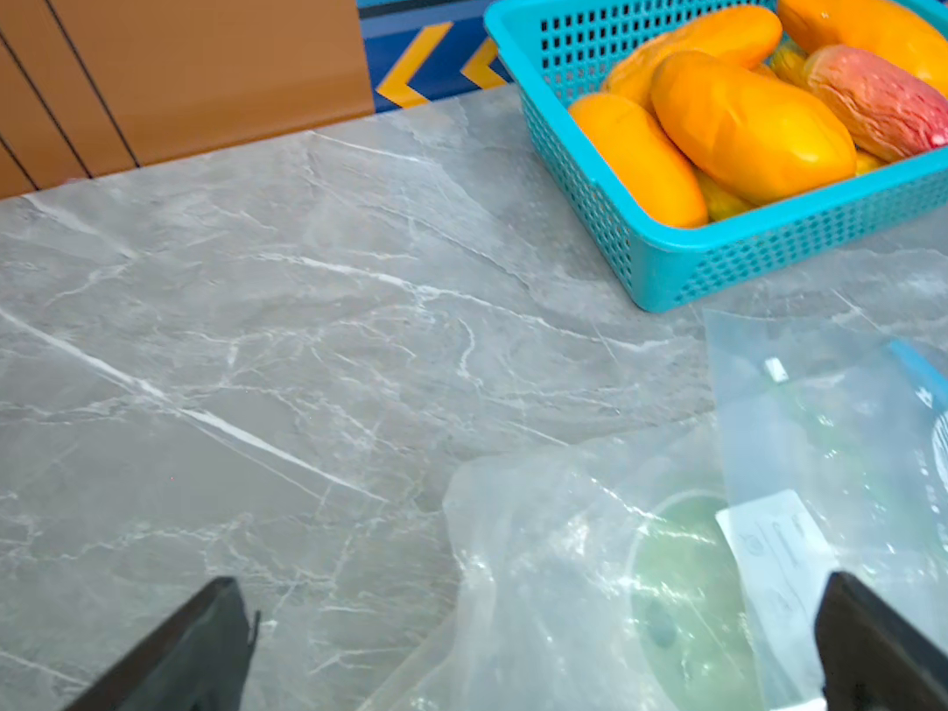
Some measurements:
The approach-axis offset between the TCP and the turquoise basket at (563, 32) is 17.2 inches.
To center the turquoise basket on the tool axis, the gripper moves 0.9 inches to the right and 1.4 inches up.
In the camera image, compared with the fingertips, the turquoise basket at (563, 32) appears higher.
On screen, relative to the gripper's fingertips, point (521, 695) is lower.
